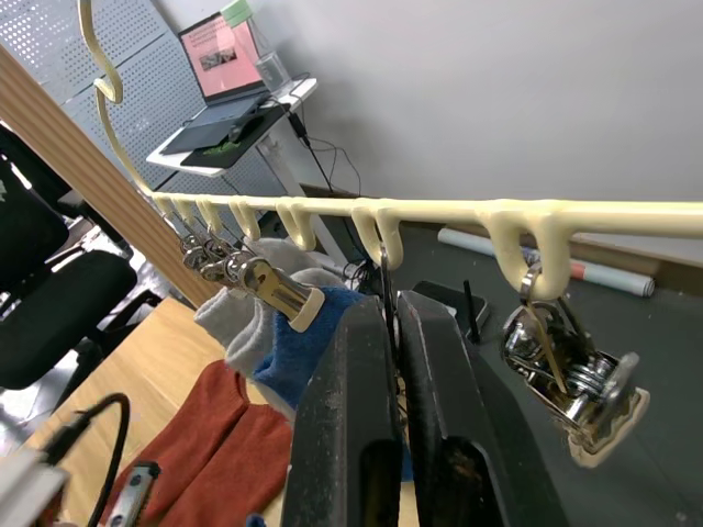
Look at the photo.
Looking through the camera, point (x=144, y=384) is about 20.4 in away.
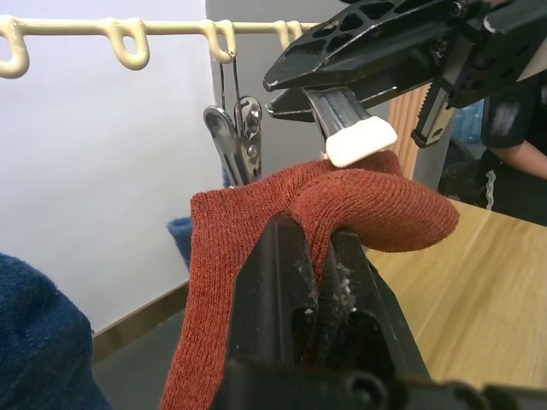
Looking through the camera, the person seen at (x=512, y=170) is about 34.8 in away.
